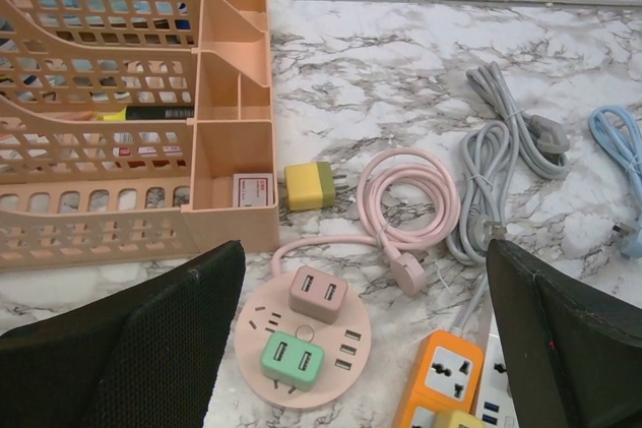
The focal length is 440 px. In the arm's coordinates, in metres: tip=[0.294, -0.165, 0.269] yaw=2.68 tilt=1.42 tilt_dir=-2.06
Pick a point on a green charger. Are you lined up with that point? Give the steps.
Green charger: at (292, 357)
Spot straight below the gripper: (322, 355)
Error right in the picture: about -0.020 m
Error up in the picture: about -0.002 m
Picture right, in the arm's axes = (cos(yaw), sin(yaw)) = (cos(2.68), sin(2.68)) = (-0.895, 0.445)
Picture up, in the arm's axes = (-sin(yaw), cos(yaw)) = (-0.445, -0.895)
Move = error right * picture right + error up * picture up = -0.020 * (-0.895, 0.445) + (-0.002) * (-0.445, -0.895) = (0.019, -0.007) m
New position = tip + move = (0.294, -0.165) + (0.019, -0.007) = (0.313, -0.172) m
Distance to move = sqrt(0.019^2 + (-0.007)^2) = 0.02025 m
Lined up (within 0.02 m)? 0.02025 >= 0.02, so no
